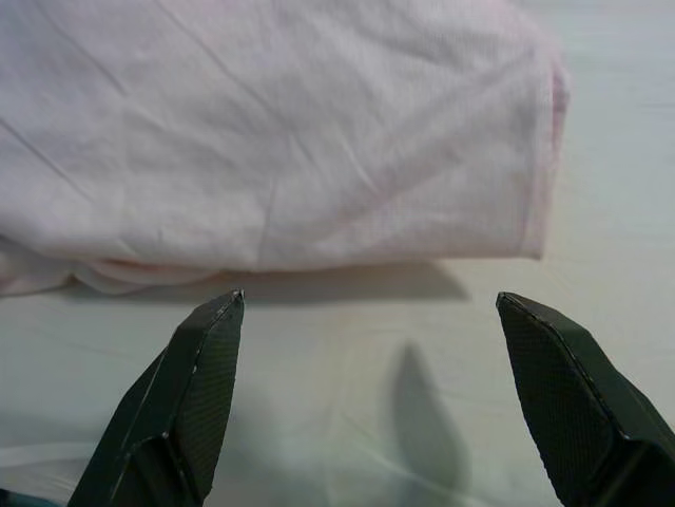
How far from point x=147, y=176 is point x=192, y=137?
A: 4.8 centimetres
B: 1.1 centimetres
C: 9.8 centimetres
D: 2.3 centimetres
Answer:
D
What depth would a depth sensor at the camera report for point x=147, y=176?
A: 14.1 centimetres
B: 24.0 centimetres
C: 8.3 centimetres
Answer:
A
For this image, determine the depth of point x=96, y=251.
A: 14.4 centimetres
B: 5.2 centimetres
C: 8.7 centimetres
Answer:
A
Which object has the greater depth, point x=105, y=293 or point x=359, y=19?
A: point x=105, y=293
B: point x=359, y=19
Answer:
A
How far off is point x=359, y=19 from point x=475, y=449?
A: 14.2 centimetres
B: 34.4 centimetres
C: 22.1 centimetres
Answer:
A
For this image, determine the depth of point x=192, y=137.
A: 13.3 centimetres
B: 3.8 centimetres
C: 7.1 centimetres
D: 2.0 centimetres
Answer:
A
